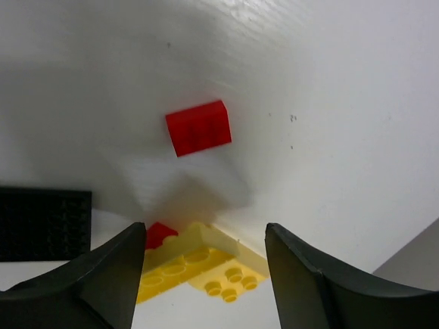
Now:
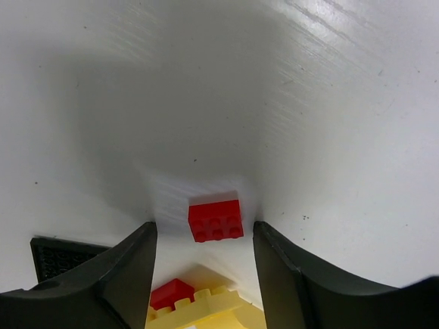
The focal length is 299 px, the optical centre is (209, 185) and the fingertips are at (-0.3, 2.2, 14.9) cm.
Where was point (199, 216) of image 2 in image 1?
[180, 122]
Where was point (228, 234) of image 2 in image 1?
[214, 142]
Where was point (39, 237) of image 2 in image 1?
out of view
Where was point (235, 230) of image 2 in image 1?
[223, 135]
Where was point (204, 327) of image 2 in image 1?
[191, 273]
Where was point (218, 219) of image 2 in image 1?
[201, 125]
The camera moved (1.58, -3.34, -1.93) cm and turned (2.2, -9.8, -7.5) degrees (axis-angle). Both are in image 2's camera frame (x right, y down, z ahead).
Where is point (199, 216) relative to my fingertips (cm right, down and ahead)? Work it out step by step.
Match in image 1: (180, 122)
Lens distortion: small
Corrected for the turn = (180, 122) rotated by (-2.2, 9.8, 7.5) degrees = (239, 134)
Disparity in y = 134 - 216 = -82 px
Pixels from centre = 134 - 185 = -51 px
Depth = (focal length · move down - pixels from centre · move ahead) / disparity = (299 · (-3.34) - (-51) · (-1.93)) / (-82) = (-998.66 - 98.43) / (-82) = -1097.09 / (-82) = 13.4 cm
Right of the camera = (x - centre x) · depth / focal length = (199 - 209) · 13.4 / 299 = -0.4 cm
Down from the camera = (y - centre y) · depth / focal length = (216 - 185) · 13.4 / 299 = 1.4 cm
From the fingertips = (right, down, depth) - fingertips = (-0.4, 1.4, 13.4) - (-0.3, 2.2, 14.9) = (-0.1, -0.8, -1.5) cm
Between the fingers? maybe
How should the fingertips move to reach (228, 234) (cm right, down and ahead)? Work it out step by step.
Match in image 1: (214, 142)
Lens distortion: small
Corrected for the turn = (214, 142) rotated by (-2.2, 9.8, 7.5) degrees = (270, 157)
Disparity in y = 157 - 234 = -77 px
Pixels from centre = 157 - 185 = -28 px
Depth = (focal length · move down - pixels from centre · move ahead) / disparity = (299 · (-3.34) - (-28) · (-1.93)) / (-77) = (-998.66 - 54.04) / (-77) = -1052.7 / (-77) = 13.7 cm
Right of the camera = (x - centre x) · depth / focal length = (228 - 209) · 13.7 / 299 = 0.9 cm
Down from the camera = (y - centre y) · depth / focal length = (234 - 185) · 13.7 / 299 = 2.2 cm
From the fingertips = (right, down, depth) - fingertips = (0.9, 2.2, 13.7) - (-0.3, 2.2, 14.9) = (1.2, 0.0, -1.2) cm
Between the fingers? yes
